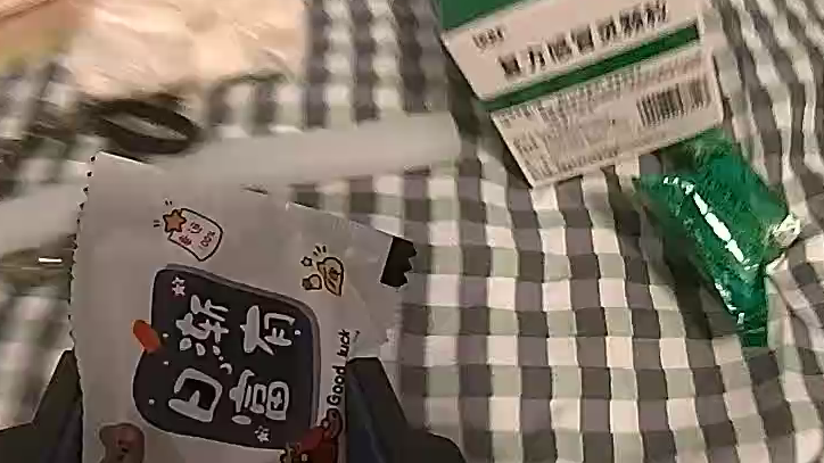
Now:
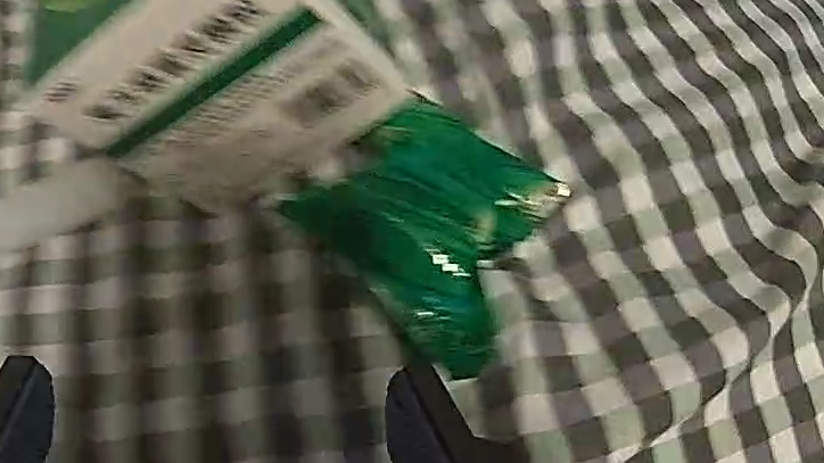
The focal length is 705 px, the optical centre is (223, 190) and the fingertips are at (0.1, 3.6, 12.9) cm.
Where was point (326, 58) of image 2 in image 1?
[688, 69]
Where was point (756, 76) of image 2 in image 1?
out of view
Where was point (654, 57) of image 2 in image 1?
out of view
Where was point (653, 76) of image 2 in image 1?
out of view
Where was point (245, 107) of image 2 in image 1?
[614, 93]
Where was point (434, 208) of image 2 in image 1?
[738, 213]
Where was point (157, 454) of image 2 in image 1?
[477, 384]
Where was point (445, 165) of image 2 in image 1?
[744, 182]
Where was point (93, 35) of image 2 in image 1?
out of view
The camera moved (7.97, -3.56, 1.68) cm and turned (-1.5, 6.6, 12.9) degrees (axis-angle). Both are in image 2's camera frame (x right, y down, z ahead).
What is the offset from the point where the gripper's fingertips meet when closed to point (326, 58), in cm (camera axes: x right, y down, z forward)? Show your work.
In image 1: (688, 69)
Lens distortion: too large to triangulate
Depth by eye ≈ 17.2 cm
Right of the camera = (x - centre x) * depth / focal length = (326 - 223) * 17.2 / 705 = 2.5 cm
Down from the camera = (y - centre y) * depth / focal length = (58 - 190) * 17.2 / 705 = -3.2 cm
From the fingertips = (right, down, depth) - fingertips = (2.5, -3.2, 17.2) - (0.1, 3.6, 12.9) = (2.4, -6.8, 4.3) cm
If I closed now, would that point be between the fingertips? no
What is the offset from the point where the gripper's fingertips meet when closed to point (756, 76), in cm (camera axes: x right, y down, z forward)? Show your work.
In image 1: out of view, so can't triangulate
Depth by eye ≈ 18.9 cm
Right of the camera ≈ 18.4 cm
Down from the camera ≈ -3.9 cm
From the fingertips = (right, down, depth) - fingertips = (18.4, -3.9, 18.9) - (0.1, 3.6, 12.9) = (18.3, -7.5, 6.0) cm
If I closed now, would that point be between the fingertips? no
